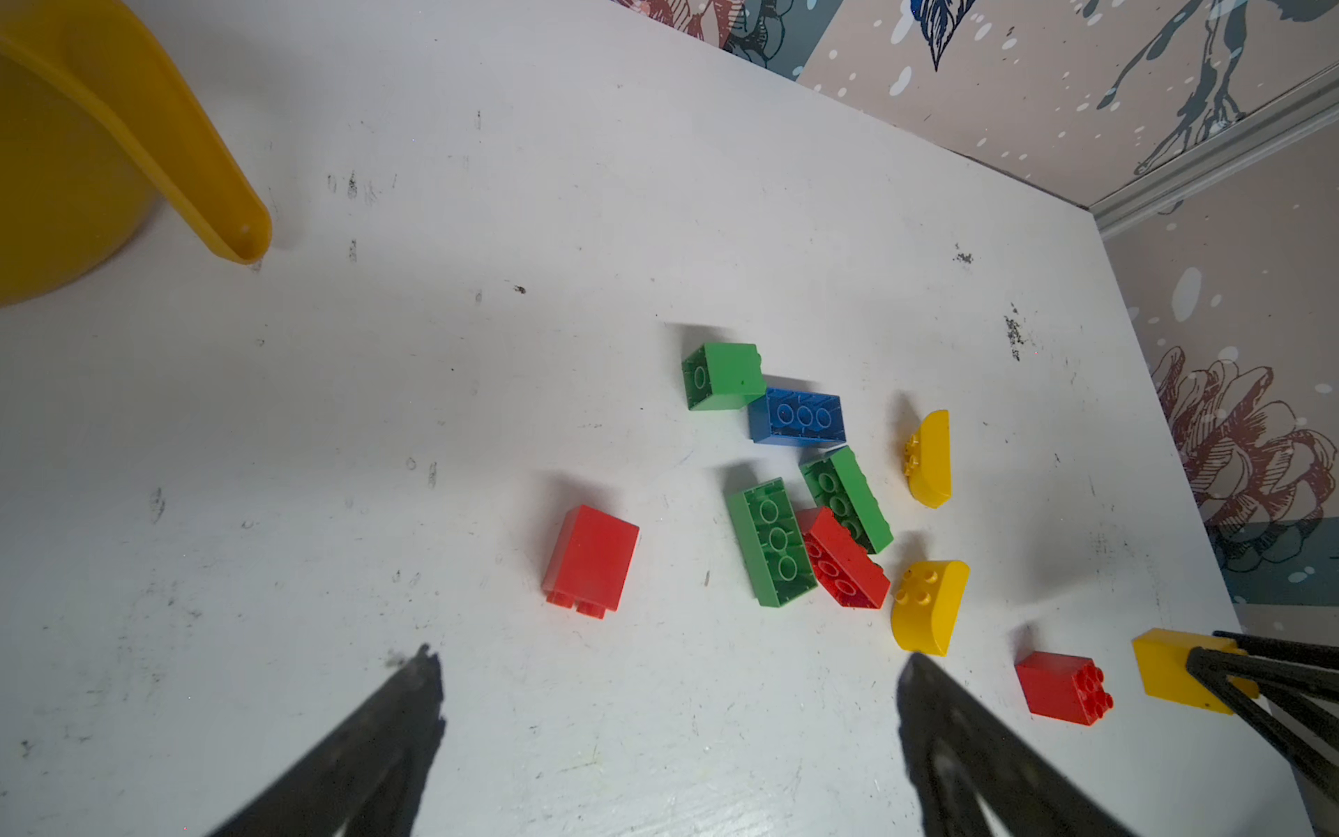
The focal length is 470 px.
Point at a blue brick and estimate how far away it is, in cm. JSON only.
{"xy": [797, 420], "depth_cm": 31.0}
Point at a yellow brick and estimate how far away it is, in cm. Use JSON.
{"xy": [1164, 646], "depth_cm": 29.0}
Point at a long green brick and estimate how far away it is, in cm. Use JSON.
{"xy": [834, 478], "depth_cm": 30.6}
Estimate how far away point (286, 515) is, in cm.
20.2
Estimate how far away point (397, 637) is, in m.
0.21
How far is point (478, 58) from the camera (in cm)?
30.9
